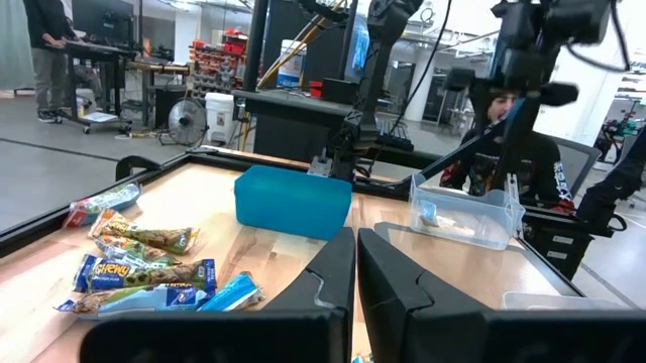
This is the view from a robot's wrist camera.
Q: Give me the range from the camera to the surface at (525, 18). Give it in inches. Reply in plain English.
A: From the viewpoint of this photo, the surface at (525, 18) is 18.2 inches away.
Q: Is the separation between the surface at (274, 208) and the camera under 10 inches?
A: no
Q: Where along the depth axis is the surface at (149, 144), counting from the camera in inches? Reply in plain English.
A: As far as I can tell, the surface at (149, 144) is 137.3 inches from the camera.
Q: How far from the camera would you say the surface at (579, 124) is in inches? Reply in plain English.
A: Seen from the camera, the surface at (579, 124) lies at a depth of 128.0 inches.
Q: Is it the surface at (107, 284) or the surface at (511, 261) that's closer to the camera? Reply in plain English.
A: Between the surface at (511, 261) and the surface at (107, 284), the nearer to the camera turns out to be the surface at (107, 284).
